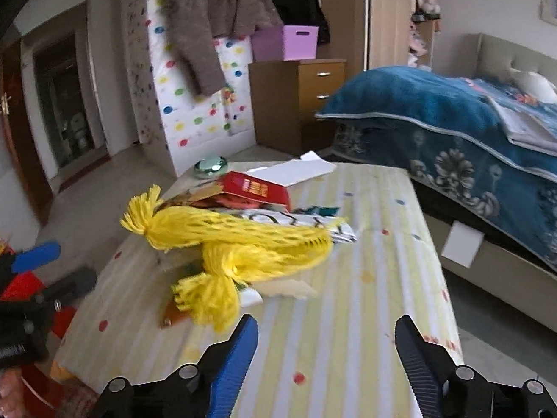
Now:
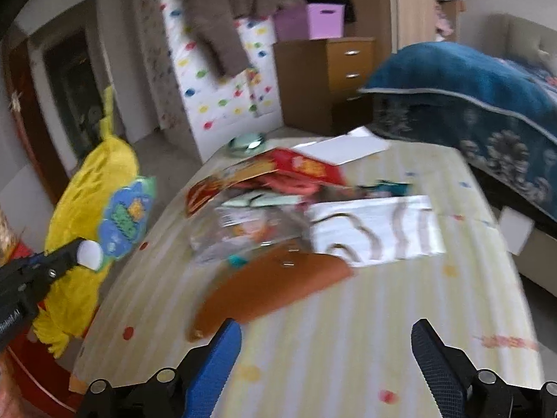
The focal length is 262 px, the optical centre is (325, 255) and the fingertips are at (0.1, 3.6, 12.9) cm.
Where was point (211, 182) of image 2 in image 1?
[175, 201]
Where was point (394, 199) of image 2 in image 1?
[320, 219]
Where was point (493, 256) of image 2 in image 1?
[416, 265]
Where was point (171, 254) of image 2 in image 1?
[141, 262]
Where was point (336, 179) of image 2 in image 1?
[279, 199]
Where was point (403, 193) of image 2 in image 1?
[332, 214]
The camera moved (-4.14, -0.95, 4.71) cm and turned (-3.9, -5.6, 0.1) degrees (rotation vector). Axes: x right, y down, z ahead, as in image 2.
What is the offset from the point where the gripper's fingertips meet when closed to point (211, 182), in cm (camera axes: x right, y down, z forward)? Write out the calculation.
Match in image 1: (175, 201)
Lens distortion: too large to triangulate
Depth ≈ 26.1 cm
Right of the camera ≈ -12.5 cm
Down from the camera ≈ -8.0 cm
From the fingertips = (right, down, depth) - fingertips = (-12.5, -8.0, 26.1) - (0.1, 3.6, 12.9) = (-12.6, -11.6, 13.2) cm
Between the fingers? no
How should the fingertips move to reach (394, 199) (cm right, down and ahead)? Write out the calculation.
Match in image 1: (320, 219)
Lens distortion: small
With the camera's turn undone = (320, 219) rotated by (3.9, 5.6, -0.1) degrees = (346, 200)
Parallax in x = 346 - 394 = -48 px
Pixels from centre = 346 - 325 = 21 px
Depth = (focal length * move right - pixels from centre * move ahead) / parallax = (262 * (-4.14) - 21 * 4.71) / (-48) = (-1084.68 - 98.91) / (-48) = -1183.59 / (-48) = 24.7 cm
Right of the camera ≈ 6.7 cm
Down from the camera ≈ -5.4 cm
From the fingertips = (right, down, depth) - fingertips = (6.7, -5.4, 24.7) - (0.1, 3.6, 12.9) = (6.6, -9.0, 11.8) cm
Between the fingers? no
